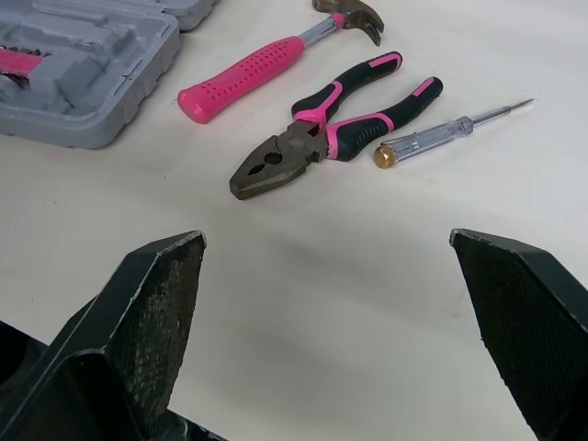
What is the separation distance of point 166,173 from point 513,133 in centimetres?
21.2

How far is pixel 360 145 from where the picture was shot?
20.3 cm

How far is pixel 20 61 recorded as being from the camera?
0.212m

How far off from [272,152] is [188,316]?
4.83 inches

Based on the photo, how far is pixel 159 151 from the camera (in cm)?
20.5

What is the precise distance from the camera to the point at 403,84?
25.1 centimetres

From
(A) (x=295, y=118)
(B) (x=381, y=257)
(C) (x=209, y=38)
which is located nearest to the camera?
(B) (x=381, y=257)

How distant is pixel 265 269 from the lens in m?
0.166

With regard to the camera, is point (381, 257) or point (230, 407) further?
point (381, 257)

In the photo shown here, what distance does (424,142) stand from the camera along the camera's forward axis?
0.210 meters

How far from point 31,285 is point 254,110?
15.1 cm

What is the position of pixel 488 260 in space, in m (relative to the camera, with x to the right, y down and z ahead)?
(0.045, 0.008, 0.084)

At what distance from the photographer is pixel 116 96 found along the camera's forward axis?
0.202 metres

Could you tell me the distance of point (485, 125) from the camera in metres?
0.230

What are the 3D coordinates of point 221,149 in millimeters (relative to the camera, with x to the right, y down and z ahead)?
(-42, -44, 208)

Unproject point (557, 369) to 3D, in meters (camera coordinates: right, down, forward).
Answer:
(0.045, 0.025, 0.062)

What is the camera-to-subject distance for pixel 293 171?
19.0 centimetres

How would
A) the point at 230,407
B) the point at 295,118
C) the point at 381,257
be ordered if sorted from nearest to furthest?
the point at 230,407, the point at 381,257, the point at 295,118

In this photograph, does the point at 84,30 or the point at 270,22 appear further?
the point at 270,22

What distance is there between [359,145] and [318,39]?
11.9 cm

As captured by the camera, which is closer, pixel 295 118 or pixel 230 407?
pixel 230 407

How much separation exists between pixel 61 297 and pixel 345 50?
0.796 ft

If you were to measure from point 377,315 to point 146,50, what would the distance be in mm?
209
